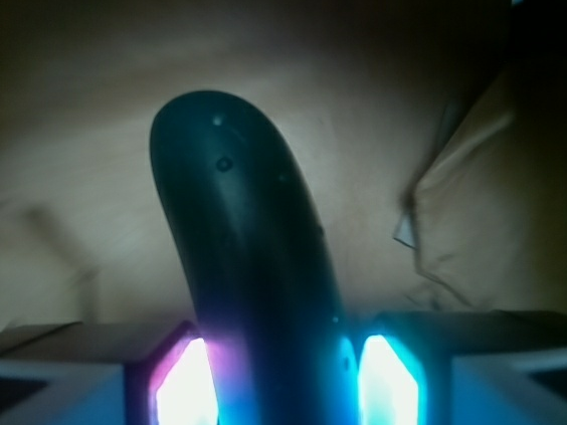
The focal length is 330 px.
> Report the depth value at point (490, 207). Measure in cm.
I'd estimate 10.8 cm.
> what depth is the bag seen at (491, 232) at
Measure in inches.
Roughly 4.2 in from the viewpoint.
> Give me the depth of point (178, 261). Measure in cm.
Roughly 9.8 cm from the viewpoint.
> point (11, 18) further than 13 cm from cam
no
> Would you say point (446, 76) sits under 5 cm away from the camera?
no
